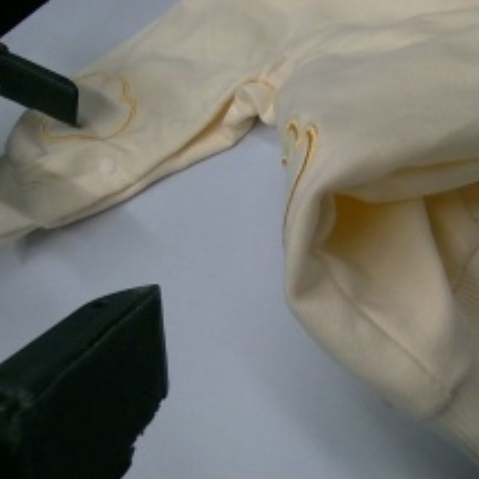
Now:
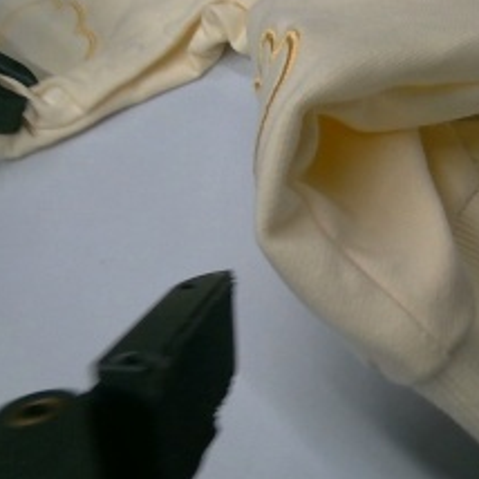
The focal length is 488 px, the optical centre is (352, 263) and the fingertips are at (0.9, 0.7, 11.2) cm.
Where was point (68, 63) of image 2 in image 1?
[114, 127]
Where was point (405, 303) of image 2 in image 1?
[412, 350]
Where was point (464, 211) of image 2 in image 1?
[468, 265]
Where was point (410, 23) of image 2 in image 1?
[409, 115]
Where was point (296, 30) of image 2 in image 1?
[314, 125]
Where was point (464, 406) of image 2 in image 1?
[468, 439]
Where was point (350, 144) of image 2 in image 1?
[363, 214]
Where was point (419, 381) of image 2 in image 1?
[426, 417]
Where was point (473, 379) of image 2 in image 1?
[475, 414]
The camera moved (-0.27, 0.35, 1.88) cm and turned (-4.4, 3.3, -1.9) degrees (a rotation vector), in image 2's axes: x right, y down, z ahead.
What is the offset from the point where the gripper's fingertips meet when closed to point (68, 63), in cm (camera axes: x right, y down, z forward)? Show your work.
Same point in image 1: (114, 127)
Lens distortion: small
With the camera's turn undone = (114, 127) rotated by (4.4, -3.3, 1.9) degrees = (77, 72)
Parallax in x = 77 − 68 = 9 px, too small to triangulate
Depth by eye ≈ 23.7 cm
Right of the camera ≈ -14.0 cm
Down from the camera ≈ -9.8 cm
Offset = (right, down, depth) − fingertips = (-14.0, -9.8, 23.7) − (0.9, 0.7, 11.2) = (-14.9, -10.5, 12.5) cm
Between the fingers? no
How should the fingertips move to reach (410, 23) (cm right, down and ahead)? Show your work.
Same point in image 1: (409, 115)
Lens distortion: small
With the camera's turn undone = (409, 115) rotated by (4.4, -3.3, 1.9) degrees = (387, 76)
Parallax in y = 76 − 23 = 53 px
Pixels from centre = 76 − 263 = -187 px
Depth = (focal length × move down − pixels from centre × move ahead) / parallax = (488 × 0.35 − (-187) × 1.88) / 53 = (170.8 − (-351.56)) / 53 = 522.36 / 53 = 9.9 cm
Right of the camera = (x − centre x) × depth / focal length = (410 − 352) × 9.9 / 488 = 1.2 cm
Down from the camera = (y − centre y) × depth / focal length = (23 − 263) × 9.9 / 488 = -4.9 cm
Offset = (right, down, depth) − fingertips = (1.2, -4.9, 9.9) − (0.9, 0.7, 11.2) = (0.3, -5.6, -1.3) cm
Between the fingers? no
